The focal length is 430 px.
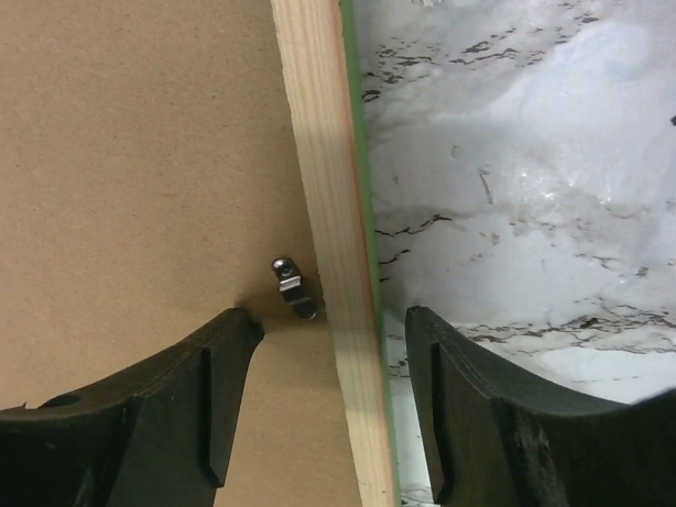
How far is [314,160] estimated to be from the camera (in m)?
0.12

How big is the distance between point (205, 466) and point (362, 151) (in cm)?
8.9

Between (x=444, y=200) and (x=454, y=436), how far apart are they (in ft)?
0.22

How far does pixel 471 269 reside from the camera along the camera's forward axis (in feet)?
0.46

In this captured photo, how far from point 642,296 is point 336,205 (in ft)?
0.33

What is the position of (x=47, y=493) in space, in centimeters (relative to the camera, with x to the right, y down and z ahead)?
(-3.6, 3.0, 5.3)

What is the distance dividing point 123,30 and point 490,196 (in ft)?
0.36

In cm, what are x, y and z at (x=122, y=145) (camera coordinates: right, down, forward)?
(-6.7, -3.3, 13.4)

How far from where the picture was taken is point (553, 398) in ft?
0.23

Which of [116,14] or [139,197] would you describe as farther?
[139,197]

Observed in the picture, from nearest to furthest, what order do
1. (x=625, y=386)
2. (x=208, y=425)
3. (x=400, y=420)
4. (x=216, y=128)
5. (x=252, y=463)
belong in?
1. (x=208, y=425)
2. (x=216, y=128)
3. (x=625, y=386)
4. (x=400, y=420)
5. (x=252, y=463)

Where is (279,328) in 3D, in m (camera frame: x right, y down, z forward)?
(-0.022, 0.028, 0.162)

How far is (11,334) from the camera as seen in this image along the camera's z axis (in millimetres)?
187

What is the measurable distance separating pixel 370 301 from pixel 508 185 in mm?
54

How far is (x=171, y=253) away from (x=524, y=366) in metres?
0.13

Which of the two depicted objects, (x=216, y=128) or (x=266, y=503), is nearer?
(x=216, y=128)

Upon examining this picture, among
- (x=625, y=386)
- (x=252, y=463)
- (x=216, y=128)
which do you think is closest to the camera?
(x=216, y=128)

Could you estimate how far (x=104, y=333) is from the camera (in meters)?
0.17

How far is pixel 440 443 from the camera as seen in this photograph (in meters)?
0.10

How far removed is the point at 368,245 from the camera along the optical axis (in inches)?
5.16

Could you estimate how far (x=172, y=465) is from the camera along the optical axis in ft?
0.27

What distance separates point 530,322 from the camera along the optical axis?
146 mm

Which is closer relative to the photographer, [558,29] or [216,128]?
[558,29]
